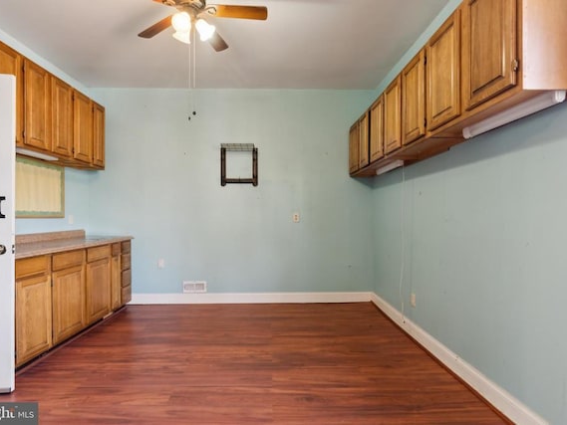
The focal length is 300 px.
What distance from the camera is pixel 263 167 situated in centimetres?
410

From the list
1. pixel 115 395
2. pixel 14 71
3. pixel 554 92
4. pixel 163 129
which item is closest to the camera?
pixel 554 92

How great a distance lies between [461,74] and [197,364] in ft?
8.96

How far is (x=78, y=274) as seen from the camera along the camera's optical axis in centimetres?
296

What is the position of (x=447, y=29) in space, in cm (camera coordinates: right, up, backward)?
(100, 111, -182)

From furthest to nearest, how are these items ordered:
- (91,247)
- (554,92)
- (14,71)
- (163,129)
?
(163,129) → (91,247) → (14,71) → (554,92)

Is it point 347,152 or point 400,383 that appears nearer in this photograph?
point 400,383

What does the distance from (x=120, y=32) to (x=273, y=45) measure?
4.57 ft

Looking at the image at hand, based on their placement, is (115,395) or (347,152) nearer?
(115,395)

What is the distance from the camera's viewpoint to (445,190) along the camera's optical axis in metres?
2.40

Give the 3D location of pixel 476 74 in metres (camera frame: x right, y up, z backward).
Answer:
(1.00, 0.72, -1.55)

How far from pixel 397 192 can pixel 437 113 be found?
4.84 feet

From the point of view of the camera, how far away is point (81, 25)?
2.67 metres

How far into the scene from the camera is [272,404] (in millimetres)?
1939

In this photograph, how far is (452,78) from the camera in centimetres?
177

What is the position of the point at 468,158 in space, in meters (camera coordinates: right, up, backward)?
(1.31, 0.38, -2.12)

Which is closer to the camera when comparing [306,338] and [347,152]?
[306,338]

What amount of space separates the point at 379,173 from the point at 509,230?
80.6 inches

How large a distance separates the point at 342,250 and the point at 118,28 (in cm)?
344

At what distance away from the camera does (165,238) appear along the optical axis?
407 centimetres

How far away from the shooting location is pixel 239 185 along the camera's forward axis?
4.10 metres

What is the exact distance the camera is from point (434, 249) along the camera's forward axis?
101 inches

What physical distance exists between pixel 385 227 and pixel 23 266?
3.49 metres
